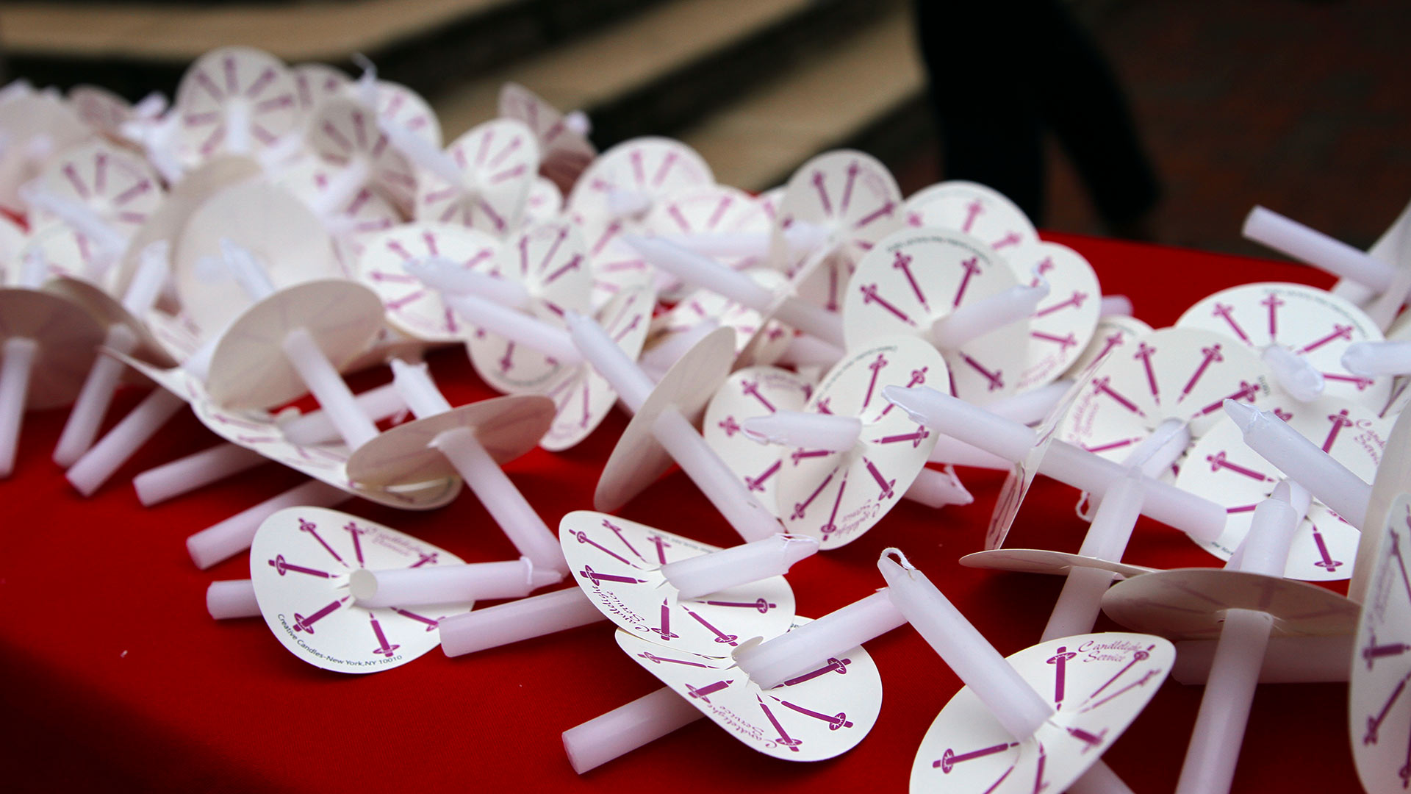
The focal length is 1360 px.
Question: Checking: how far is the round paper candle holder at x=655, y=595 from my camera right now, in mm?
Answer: 390 millimeters

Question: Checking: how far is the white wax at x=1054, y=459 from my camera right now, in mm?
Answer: 402 millimeters

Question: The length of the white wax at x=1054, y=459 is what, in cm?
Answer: 10.8 centimeters

